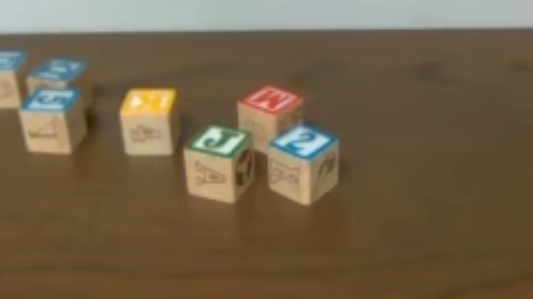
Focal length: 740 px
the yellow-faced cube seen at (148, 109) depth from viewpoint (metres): 0.443
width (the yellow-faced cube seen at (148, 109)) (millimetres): 34
